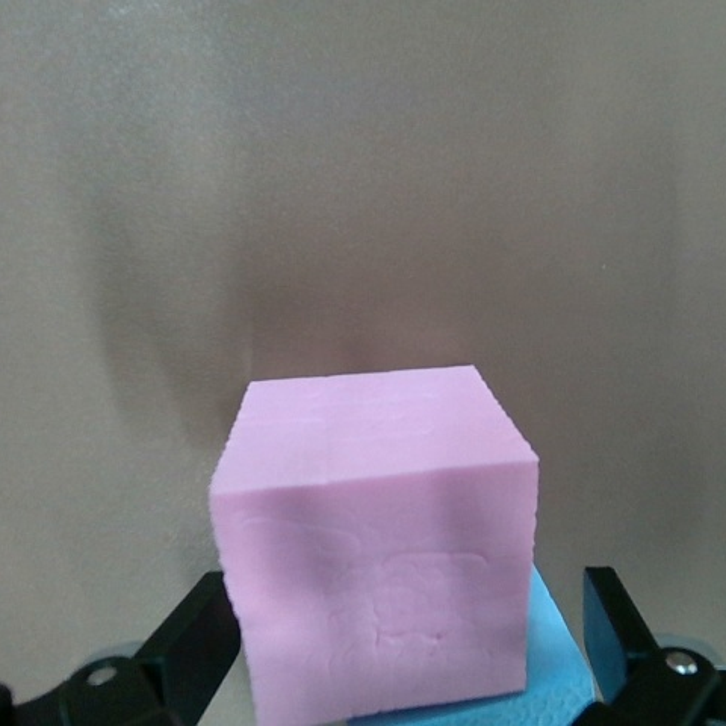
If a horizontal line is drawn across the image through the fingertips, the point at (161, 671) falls below it.
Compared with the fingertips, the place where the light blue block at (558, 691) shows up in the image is lower.
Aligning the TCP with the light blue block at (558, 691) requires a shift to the right.
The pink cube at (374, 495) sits 7 centimeters from the gripper's fingertips.
